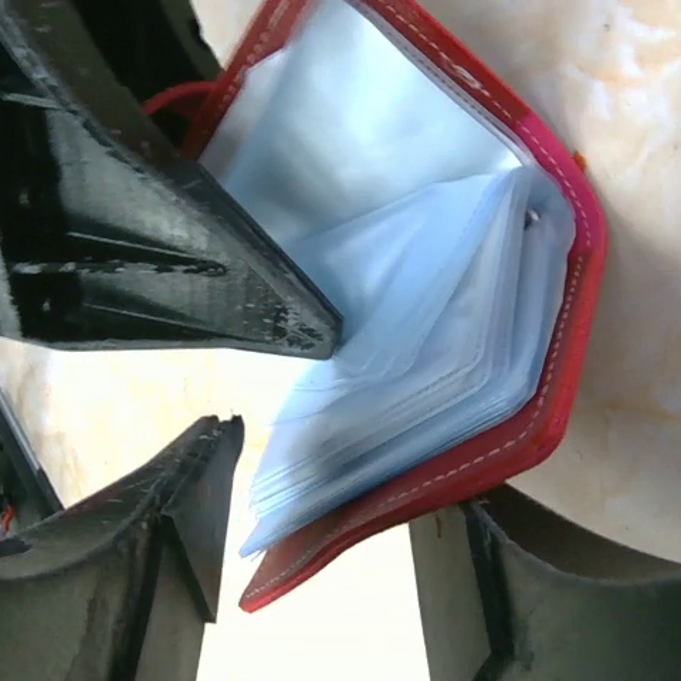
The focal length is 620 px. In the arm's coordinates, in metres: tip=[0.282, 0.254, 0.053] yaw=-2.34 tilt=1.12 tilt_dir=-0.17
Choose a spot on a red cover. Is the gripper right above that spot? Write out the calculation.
Red cover: pixel (470, 468)
Going straight down, the gripper lands at: (314, 429)
Gap right in the image ≈ 0.052 m
Gap up in the image ≈ 0.002 m
Image right, in the arm's axes = (cos(yaw), sin(yaw)) = (cos(-2.34), sin(-2.34)) = (-0.696, -0.718)
Image up, in the arm's axes = (-sin(yaw), cos(yaw)) = (0.718, -0.696)
Move = gap right × image right + gap up × image up = 0.052 × (-0.696, -0.718) + 0.002 × (0.718, -0.696) = (-0.035, -0.039) m
Target = tip + move = (0.282, 0.254) + (-0.035, -0.039) = (0.247, 0.215) m
Distance to move = √((-0.035)² + (-0.039)²) = 0.052 m
Lined up (within 0.02 m)? 0.052 ≥ 0.02, so no
